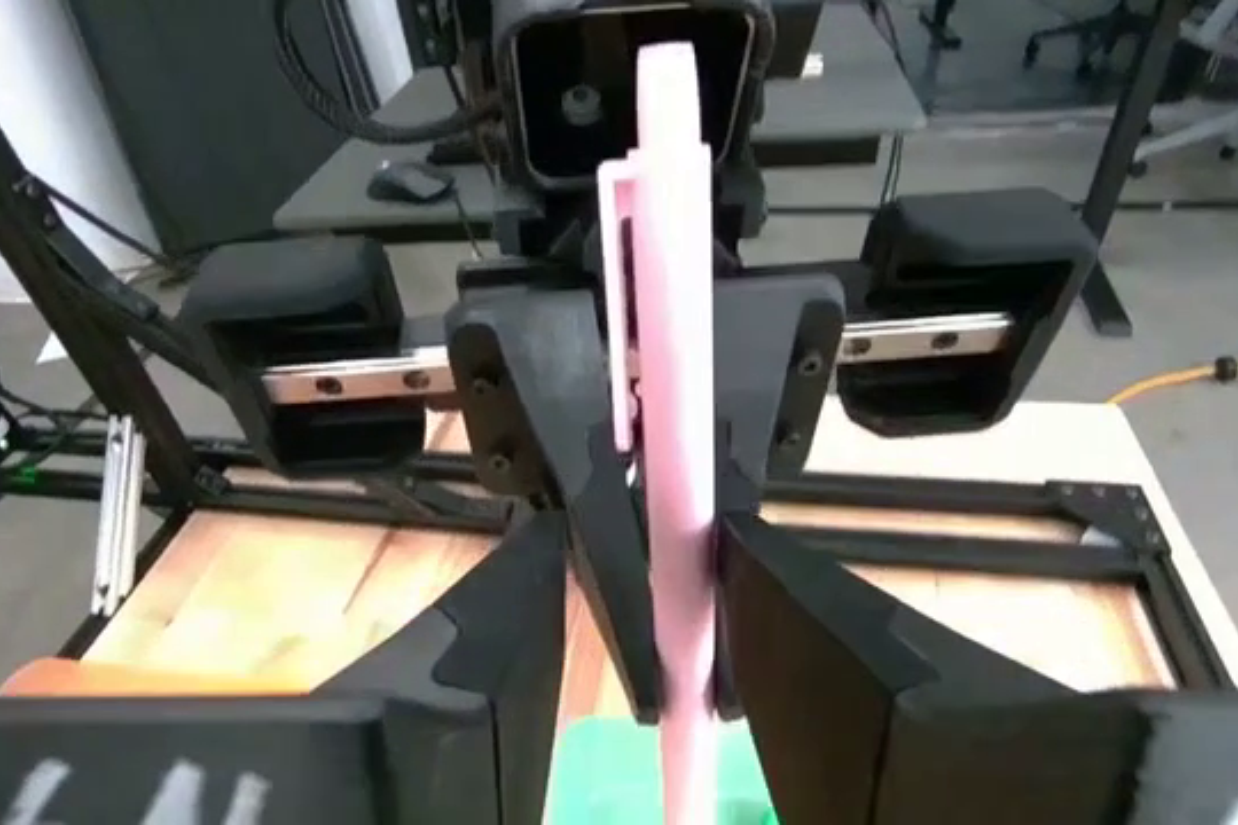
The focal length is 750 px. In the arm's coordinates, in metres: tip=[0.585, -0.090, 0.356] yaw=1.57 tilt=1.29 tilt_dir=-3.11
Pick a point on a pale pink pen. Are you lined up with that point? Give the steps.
Pale pink pen: at (649, 184)
Going straight down, the gripper lands at: (657, 642)
Gap right in the image ≈ 0.003 m
Gap up in the image ≈ 0.020 m
Image right, in the arm's axes = (cos(yaw), sin(yaw)) = (cos(1.57), sin(1.57)) = (0.001, 1.000)
Image up, in the arm's axes = (-sin(yaw), cos(yaw)) = (-1.000, 0.001)
Move = gap right × image right + gap up × image up = 0.003 × (0.001, 1.000) + 0.020 × (-1.000, 0.001) = (-0.020, 0.003) m
New position = tip + move = (0.585, -0.090) + (-0.020, 0.003) = (0.565, -0.087) m
Length of the move = √((-0.020)² + 0.003²) = 0.02022 m
Lined up (within 0.02 m)? 0.02022 ≥ 0.02, so no
